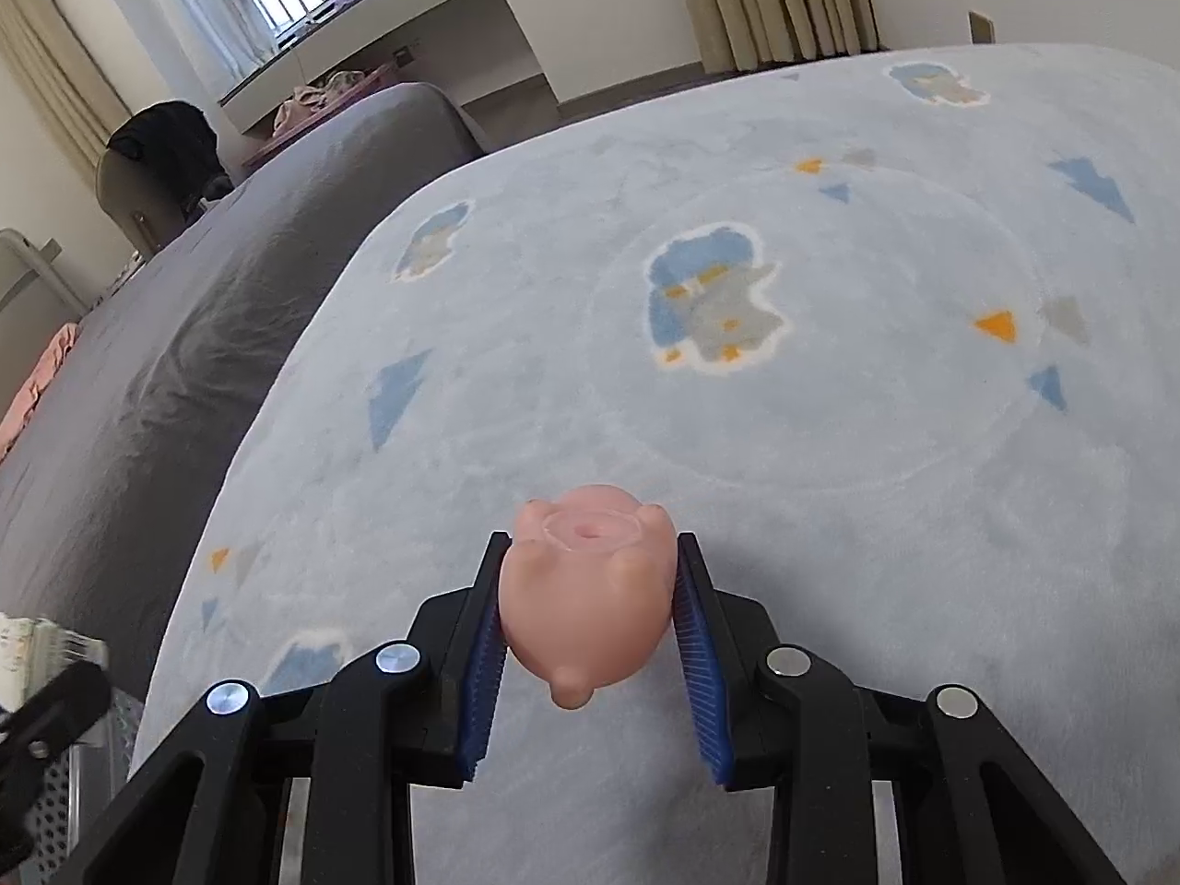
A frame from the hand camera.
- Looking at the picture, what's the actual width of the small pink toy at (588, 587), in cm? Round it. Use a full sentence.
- To grasp the small pink toy at (588, 587), the gripper must open about 3 centimeters.
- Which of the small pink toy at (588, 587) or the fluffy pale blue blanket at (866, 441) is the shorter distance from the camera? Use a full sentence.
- Of the fluffy pale blue blanket at (866, 441) and the small pink toy at (588, 587), the one nearer the lens is the small pink toy.
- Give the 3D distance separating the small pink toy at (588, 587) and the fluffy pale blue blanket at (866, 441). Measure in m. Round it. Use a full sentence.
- The distance from the small pink toy at (588, 587) to the fluffy pale blue blanket at (866, 441) is 0.10 meters.
